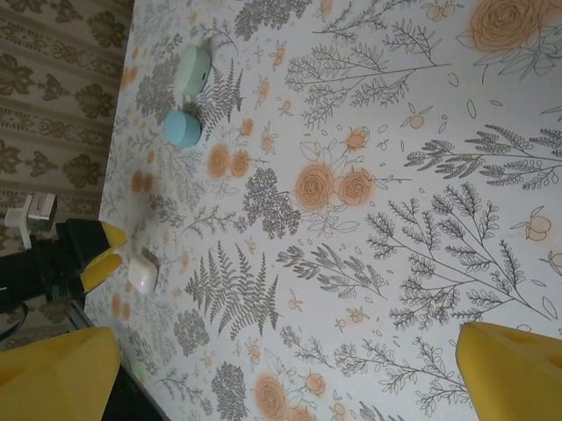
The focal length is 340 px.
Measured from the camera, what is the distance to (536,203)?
187 millimetres

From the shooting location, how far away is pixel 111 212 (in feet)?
1.99

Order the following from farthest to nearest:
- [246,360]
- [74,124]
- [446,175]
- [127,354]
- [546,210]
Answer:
[74,124], [127,354], [246,360], [446,175], [546,210]

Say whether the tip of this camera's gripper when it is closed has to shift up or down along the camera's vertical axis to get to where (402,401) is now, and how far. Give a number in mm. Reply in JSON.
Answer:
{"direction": "down", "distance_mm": 92}

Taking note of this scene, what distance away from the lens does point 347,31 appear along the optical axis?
0.941 ft

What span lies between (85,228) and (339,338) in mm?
323

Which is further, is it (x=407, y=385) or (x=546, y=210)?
(x=407, y=385)

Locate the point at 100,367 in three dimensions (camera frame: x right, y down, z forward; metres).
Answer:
(-0.046, 0.040, 0.086)

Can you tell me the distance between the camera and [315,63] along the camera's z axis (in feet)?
1.01

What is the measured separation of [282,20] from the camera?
1.128 feet

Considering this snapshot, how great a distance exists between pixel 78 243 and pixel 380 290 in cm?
34.2

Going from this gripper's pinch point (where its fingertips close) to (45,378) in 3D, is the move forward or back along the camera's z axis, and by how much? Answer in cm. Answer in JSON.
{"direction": "back", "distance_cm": 2.6}

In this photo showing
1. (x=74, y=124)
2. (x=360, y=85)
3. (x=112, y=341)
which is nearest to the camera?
(x=112, y=341)

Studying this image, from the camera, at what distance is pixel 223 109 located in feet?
1.31

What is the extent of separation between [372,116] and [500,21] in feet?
0.31

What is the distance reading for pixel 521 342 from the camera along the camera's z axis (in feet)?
0.25

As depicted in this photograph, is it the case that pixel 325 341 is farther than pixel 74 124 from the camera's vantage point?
No

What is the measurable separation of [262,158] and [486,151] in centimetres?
20.0

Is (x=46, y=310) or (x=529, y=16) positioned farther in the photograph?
(x=46, y=310)

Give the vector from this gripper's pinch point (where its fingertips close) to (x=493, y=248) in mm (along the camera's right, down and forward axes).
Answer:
(122, -13, 106)

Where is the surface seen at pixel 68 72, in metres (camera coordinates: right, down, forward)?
(-0.405, -0.259, 0.637)

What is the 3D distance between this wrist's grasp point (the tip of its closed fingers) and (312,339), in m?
0.20

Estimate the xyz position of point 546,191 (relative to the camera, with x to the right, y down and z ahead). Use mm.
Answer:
(143, -10, 185)

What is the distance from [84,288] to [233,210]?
0.24m

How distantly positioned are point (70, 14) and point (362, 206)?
680mm

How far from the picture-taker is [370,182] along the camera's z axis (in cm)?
25.9

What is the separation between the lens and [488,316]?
19.8cm
